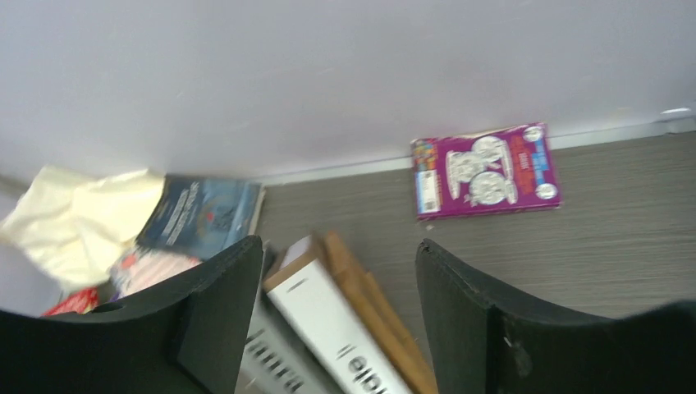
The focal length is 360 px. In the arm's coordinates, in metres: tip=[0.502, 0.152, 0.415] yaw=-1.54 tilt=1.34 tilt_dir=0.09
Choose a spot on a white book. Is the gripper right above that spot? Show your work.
White book: at (305, 295)
Where the gripper would land: (419, 336)
Error right in the image ≈ -0.061 m
Error up in the image ≈ 0.007 m
Image right, in the arm's axes = (cos(yaw), sin(yaw)) = (cos(-1.54), sin(-1.54)) = (0.031, -1.000)
Image up, in the arm's axes = (-sin(yaw), cos(yaw)) = (1.000, 0.031)
Move = error right * image right + error up * image up = -0.061 * (0.031, -1.000) + 0.007 * (1.000, 0.031) = (0.005, 0.061) m
Target = tip + move = (0.502, 0.152) + (0.005, 0.061) = (0.507, 0.213) m
Length of the move = sqrt(0.005^2 + 0.061^2) = 0.061 m
Lined up (within 0.02 m)? 0.061 >= 0.02, so no
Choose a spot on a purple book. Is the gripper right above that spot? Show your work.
Purple book: at (484, 171)
Where the gripper would land: (419, 336)
Error right in the image ≈ 0.121 m
Error up in the image ≈ 0.221 m
Image right, in the arm's axes = (cos(yaw), sin(yaw)) = (cos(-1.54), sin(-1.54)) = (0.031, -1.000)
Image up, in the arm's axes = (-sin(yaw), cos(yaw)) = (1.000, 0.031)
Move = error right * image right + error up * image up = 0.121 * (0.031, -1.000) + 0.221 * (1.000, 0.031) = (0.225, -0.114) m
Target = tip + move = (0.502, 0.152) + (0.225, -0.114) = (0.727, 0.038) m
Length of the move = sqrt(0.225^2 + (-0.114)^2) = 0.252 m
Lined up (within 0.02 m)? 0.252 >= 0.02, so no
